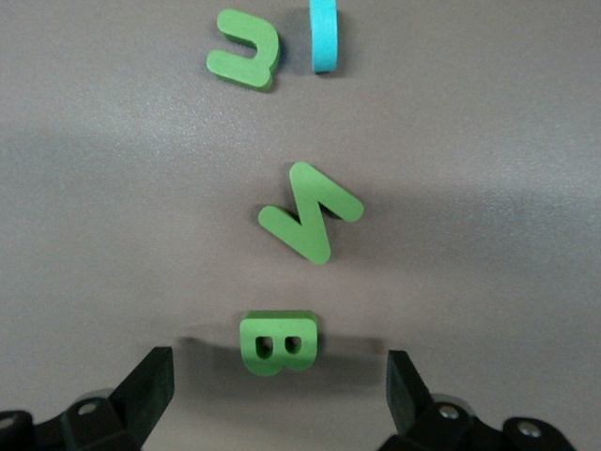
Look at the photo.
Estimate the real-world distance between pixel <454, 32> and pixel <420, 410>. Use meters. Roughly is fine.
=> 0.13 meters.
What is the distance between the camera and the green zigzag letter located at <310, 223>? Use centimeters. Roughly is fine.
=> 14 centimeters.
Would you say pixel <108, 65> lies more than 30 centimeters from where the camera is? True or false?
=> False.
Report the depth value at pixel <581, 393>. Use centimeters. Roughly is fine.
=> 15 centimeters.
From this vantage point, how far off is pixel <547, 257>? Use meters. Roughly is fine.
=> 0.14 meters.
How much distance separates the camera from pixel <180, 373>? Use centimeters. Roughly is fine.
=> 16 centimeters.
